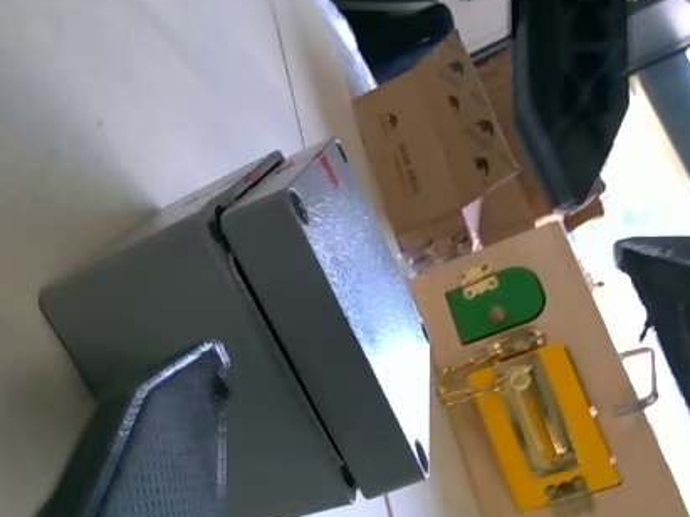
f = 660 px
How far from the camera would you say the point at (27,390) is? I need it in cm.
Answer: Somewhere near 10.3 cm.
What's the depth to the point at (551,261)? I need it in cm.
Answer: The depth is 44.9 cm.
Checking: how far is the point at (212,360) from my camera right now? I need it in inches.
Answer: About 4.2 in from the camera.
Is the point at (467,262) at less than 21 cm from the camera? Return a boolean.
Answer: false
